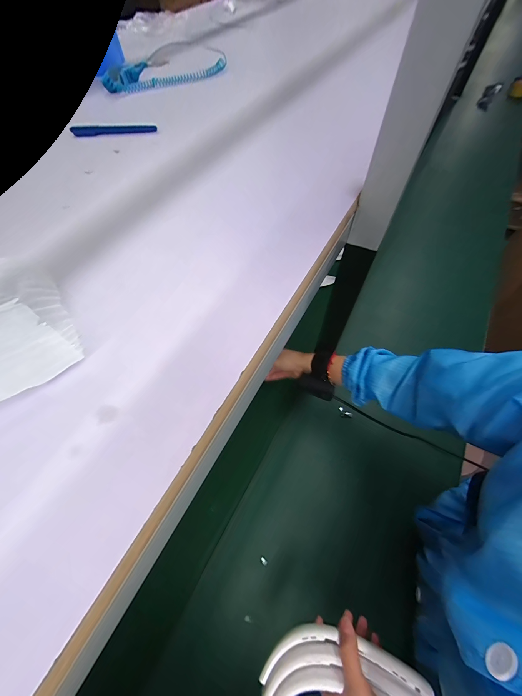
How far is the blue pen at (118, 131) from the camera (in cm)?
41.3
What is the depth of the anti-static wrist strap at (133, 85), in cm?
53.6
